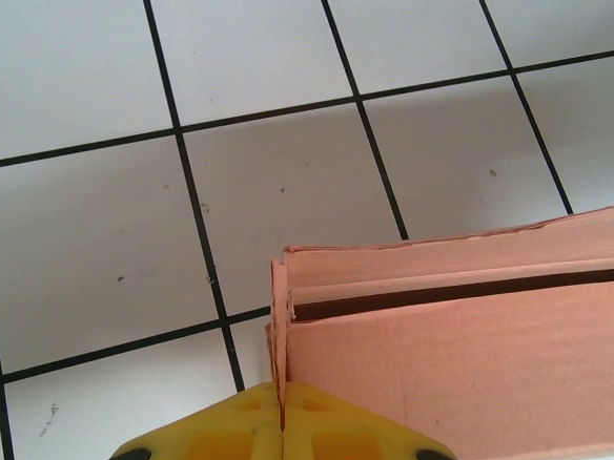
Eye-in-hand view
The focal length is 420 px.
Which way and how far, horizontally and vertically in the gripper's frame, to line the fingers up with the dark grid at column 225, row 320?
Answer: left by 2.5 centimetres, down by 4.1 centimetres
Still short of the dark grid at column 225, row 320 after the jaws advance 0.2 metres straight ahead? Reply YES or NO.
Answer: NO
